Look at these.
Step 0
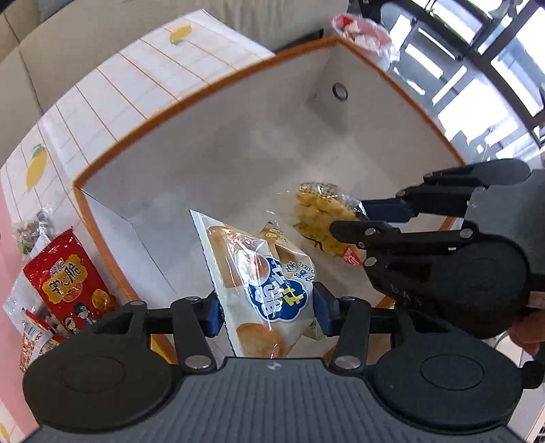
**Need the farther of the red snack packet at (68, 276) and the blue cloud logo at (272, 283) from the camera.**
It's the red snack packet.

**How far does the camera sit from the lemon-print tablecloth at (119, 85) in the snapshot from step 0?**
Roughly 11.6 inches from the viewpoint.

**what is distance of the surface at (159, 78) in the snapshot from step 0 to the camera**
Close to 11.9 inches.

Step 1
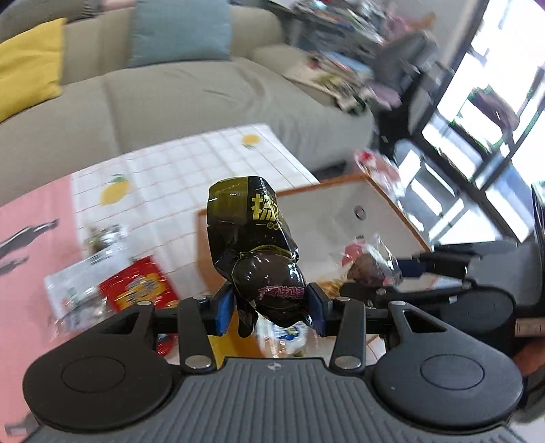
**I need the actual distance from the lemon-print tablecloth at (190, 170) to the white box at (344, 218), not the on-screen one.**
12.0 inches or so.

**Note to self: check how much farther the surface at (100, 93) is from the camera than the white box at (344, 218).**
Something like 4.8 inches.

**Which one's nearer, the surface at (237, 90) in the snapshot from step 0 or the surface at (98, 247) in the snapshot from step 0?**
the surface at (98, 247) in the snapshot from step 0

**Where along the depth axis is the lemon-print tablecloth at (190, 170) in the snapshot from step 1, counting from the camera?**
Looks like 18.1 inches.

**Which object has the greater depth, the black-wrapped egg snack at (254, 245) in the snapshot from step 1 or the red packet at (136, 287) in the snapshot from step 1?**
The red packet is the farther one.

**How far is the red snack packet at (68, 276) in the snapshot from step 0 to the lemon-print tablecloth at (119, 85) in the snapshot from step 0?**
Around 11.5 inches, point to point.

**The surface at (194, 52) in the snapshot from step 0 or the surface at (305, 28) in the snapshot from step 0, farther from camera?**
The surface at (305, 28) in the snapshot from step 0 lies farther out.

